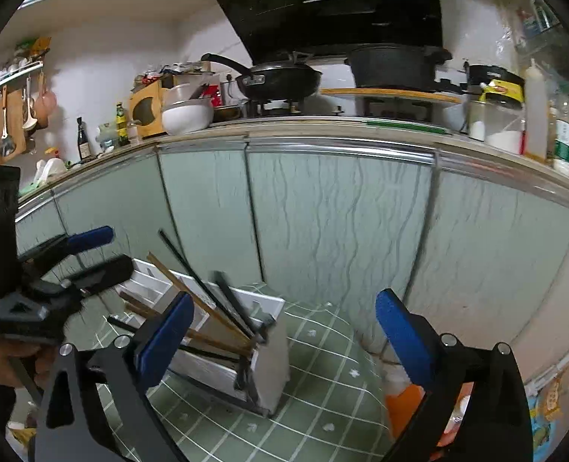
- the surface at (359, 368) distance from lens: 32cm
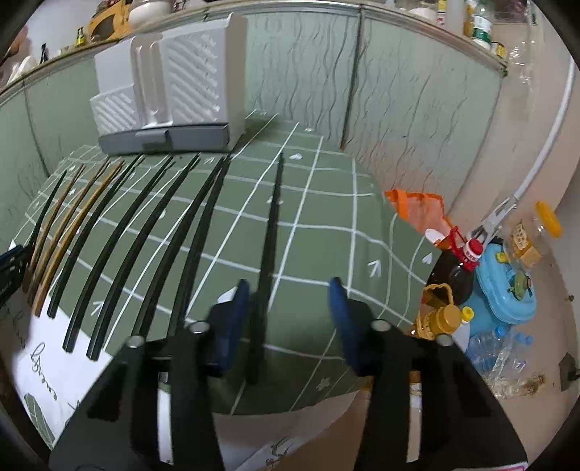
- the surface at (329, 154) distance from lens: 28cm
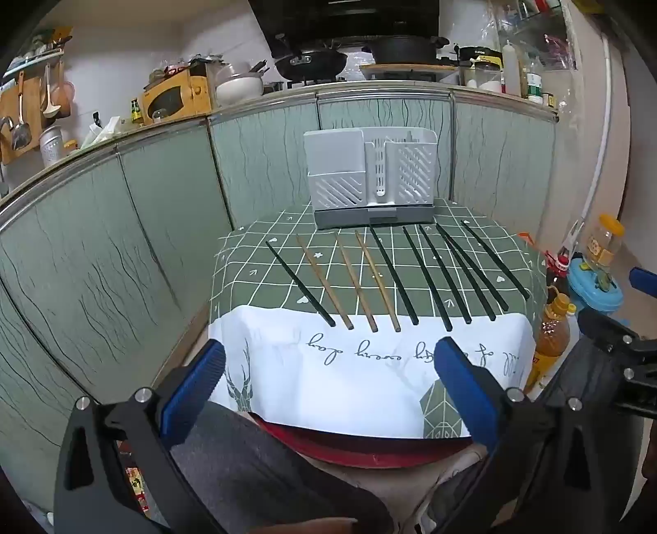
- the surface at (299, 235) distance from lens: 48cm
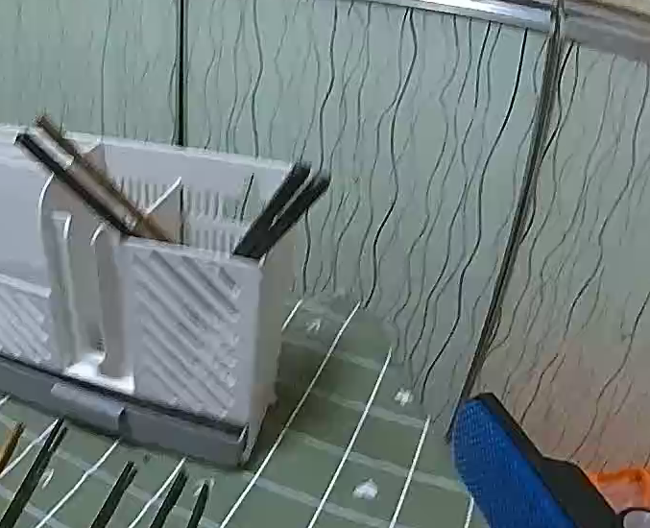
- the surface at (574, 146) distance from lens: 59cm
